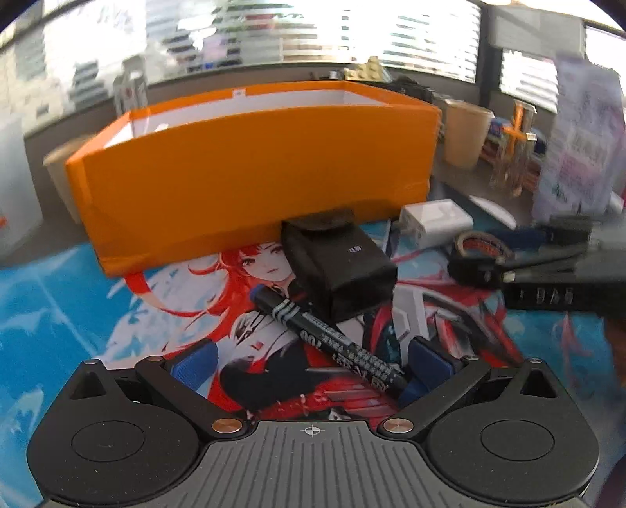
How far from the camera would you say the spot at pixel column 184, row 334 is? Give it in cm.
16 cm
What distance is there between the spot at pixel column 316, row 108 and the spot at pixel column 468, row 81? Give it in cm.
54 cm
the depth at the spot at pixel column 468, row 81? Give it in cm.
47 cm
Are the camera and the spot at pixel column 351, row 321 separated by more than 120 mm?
Yes
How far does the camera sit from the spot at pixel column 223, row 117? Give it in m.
0.15 m
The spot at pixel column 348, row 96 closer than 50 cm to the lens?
Yes
